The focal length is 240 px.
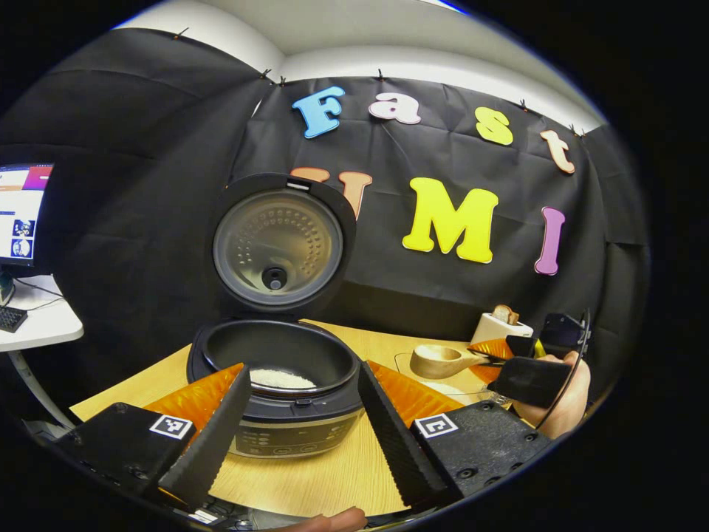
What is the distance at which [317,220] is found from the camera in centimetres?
32.7

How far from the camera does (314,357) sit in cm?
33.4

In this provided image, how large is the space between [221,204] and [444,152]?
83.5cm

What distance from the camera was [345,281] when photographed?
0.812 m

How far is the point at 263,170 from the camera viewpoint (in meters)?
0.869

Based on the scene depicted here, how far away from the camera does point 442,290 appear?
77.6cm

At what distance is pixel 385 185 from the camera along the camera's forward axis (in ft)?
2.660

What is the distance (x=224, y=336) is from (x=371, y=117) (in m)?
1.032

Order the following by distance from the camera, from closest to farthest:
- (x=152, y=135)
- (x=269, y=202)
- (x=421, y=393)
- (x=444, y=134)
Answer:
1. (x=421, y=393)
2. (x=269, y=202)
3. (x=152, y=135)
4. (x=444, y=134)

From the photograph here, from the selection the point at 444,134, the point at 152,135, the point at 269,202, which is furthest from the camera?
the point at 444,134

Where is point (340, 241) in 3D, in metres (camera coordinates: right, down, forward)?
(-0.021, -0.042, 0.351)

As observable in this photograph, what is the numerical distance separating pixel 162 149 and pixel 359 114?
0.814m

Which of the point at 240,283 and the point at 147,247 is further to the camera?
the point at 147,247

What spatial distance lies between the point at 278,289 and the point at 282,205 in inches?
5.59

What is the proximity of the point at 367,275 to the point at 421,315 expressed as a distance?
254mm

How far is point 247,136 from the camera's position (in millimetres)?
860

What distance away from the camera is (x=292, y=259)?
1.128ft

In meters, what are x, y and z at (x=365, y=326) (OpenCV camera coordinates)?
(0.045, 0.252, 0.841)

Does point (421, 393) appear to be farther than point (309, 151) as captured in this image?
No

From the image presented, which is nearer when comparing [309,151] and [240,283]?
[240,283]

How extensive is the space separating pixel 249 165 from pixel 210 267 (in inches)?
31.80

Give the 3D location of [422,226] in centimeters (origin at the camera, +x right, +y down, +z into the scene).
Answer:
(23.9, -15.2, 78.2)

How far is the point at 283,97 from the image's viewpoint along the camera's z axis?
2.930ft
